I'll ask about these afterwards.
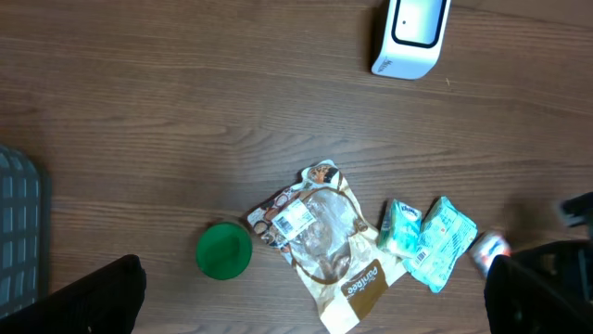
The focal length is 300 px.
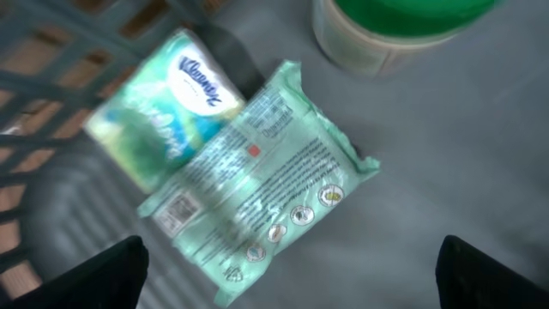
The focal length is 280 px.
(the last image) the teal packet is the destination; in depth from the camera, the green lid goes farther
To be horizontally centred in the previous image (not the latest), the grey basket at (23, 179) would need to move right.
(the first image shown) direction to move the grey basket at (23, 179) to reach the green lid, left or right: right
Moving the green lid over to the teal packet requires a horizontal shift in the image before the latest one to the right.
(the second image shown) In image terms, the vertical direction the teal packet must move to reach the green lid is up.
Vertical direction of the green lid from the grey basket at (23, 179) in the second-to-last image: down
